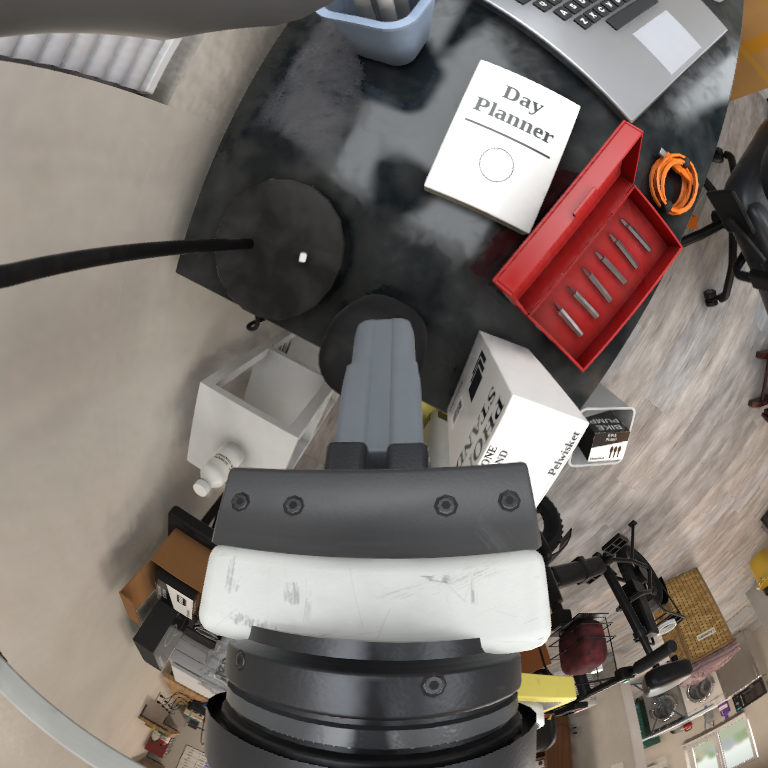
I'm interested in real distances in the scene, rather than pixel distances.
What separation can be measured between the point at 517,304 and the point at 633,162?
0.187m

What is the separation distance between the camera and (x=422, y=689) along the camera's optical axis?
0.034 metres

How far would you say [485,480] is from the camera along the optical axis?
2.62 inches

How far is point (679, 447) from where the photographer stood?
1.127 metres

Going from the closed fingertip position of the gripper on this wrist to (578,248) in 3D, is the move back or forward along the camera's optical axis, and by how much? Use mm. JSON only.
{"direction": "forward", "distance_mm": 144}

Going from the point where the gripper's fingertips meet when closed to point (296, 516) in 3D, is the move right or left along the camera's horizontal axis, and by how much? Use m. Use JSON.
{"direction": "left", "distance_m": 0.019}

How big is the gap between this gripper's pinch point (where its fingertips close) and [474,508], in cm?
8.1

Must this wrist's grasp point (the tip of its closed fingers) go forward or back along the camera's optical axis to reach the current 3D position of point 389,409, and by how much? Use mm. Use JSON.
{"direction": "back", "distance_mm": 34}

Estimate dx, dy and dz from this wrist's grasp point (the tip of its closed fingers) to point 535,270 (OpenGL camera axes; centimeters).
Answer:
(13.8, 8.5, -15.0)

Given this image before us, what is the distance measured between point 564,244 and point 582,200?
0.308 feet

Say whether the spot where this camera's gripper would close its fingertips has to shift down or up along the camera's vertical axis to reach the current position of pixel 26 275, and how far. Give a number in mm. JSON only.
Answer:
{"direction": "up", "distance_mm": 35}

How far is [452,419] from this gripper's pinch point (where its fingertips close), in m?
0.230

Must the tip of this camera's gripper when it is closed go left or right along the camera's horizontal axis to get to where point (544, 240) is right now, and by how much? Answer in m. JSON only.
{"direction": "right", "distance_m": 0.116}

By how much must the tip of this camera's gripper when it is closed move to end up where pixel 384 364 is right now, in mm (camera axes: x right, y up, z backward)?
(-1, -12, 22)

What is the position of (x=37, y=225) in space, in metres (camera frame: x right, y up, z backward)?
(-0.300, 0.137, -0.162)

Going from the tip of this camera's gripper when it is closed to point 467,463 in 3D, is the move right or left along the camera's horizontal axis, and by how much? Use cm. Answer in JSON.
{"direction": "right", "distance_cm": 6.0}

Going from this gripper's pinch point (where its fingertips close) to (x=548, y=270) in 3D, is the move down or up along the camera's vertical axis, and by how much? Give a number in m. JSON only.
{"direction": "up", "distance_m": 0.091}

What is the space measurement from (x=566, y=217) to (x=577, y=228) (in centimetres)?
9.2

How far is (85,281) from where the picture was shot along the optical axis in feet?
0.838

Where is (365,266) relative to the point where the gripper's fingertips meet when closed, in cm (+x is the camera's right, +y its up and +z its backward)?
(-2.0, 10.4, -21.3)
